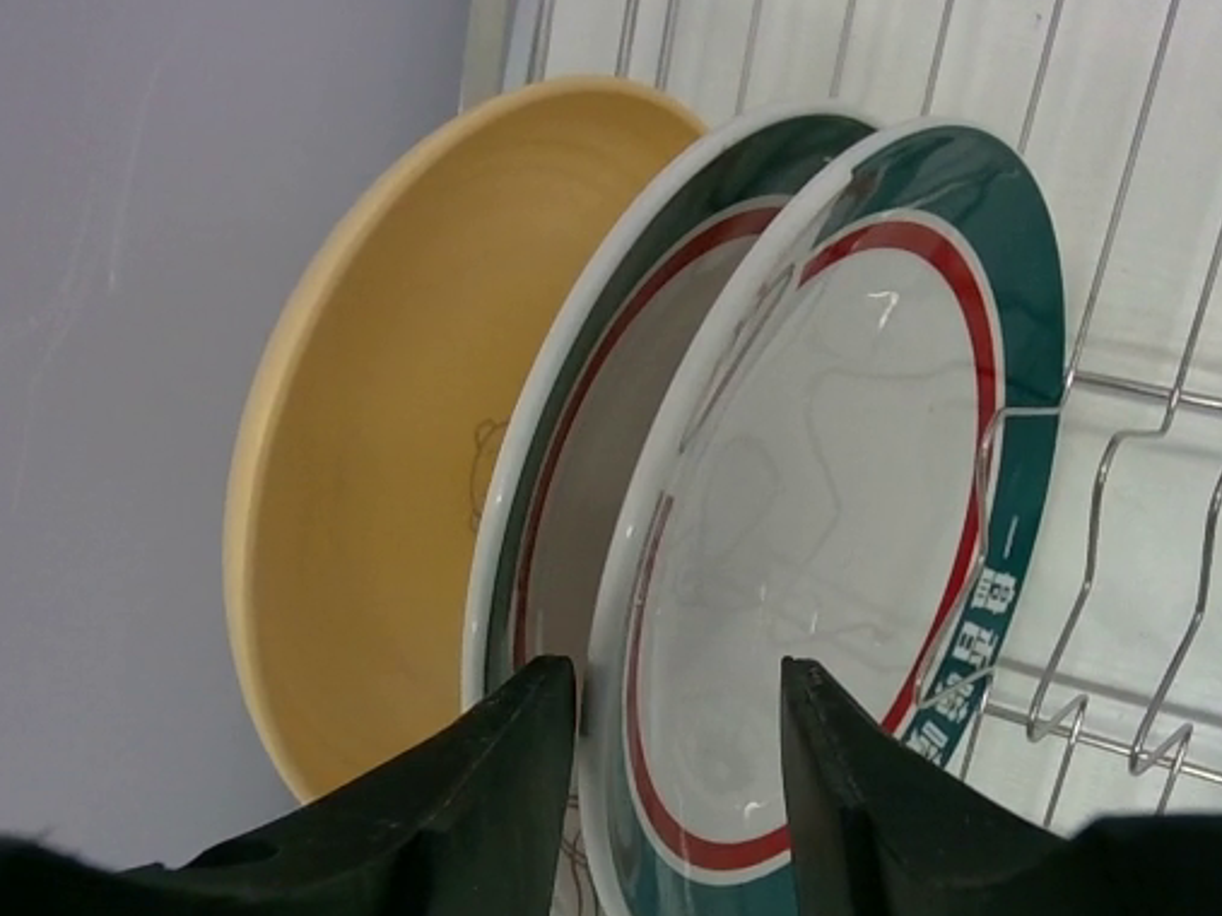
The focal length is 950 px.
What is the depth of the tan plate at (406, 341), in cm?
18.5
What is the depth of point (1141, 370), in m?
0.291
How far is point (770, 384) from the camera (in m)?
0.174
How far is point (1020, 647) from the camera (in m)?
0.317
